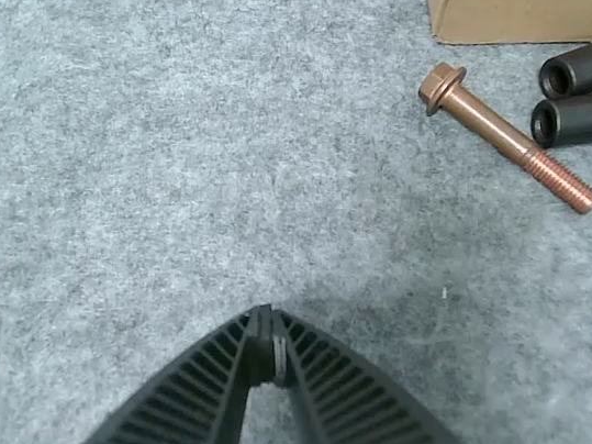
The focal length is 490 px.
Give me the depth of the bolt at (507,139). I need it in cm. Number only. 17.9
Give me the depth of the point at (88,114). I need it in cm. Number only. 19.6
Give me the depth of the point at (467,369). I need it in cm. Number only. 15.3
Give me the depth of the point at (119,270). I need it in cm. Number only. 16.9
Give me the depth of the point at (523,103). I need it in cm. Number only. 19.6
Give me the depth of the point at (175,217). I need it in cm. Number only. 17.7
